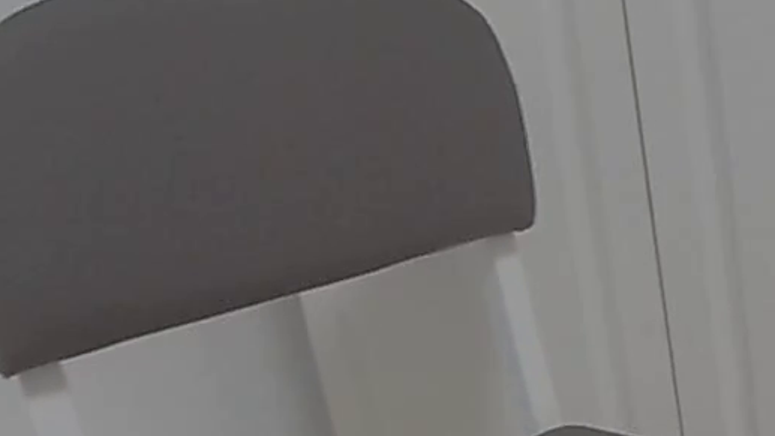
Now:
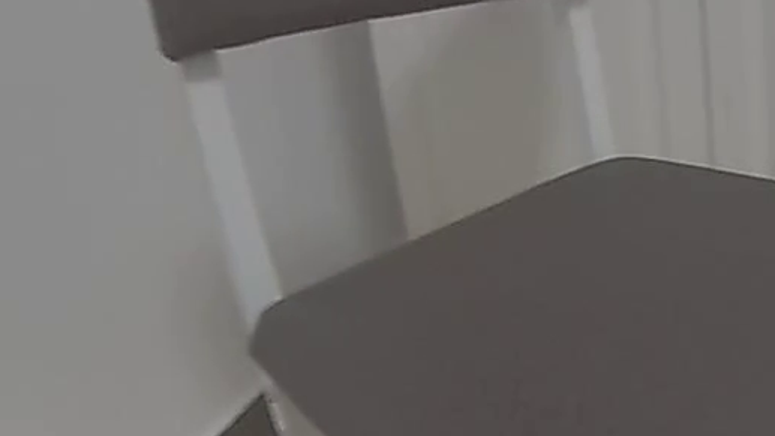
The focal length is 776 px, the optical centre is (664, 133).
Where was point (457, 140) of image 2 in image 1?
[392, 384]
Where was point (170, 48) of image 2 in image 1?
[1, 361]
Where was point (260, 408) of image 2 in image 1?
out of view
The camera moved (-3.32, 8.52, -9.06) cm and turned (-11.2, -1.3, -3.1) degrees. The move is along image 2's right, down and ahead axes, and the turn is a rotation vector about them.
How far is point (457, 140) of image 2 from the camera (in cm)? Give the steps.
Match in image 1: (392, 384)
Lens distortion: too large to triangulate
Depth ≈ 90.0 cm
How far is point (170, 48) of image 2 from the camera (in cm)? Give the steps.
Match in image 1: (1, 361)
Lens distortion: too large to triangulate
Depth ≈ 42.6 cm
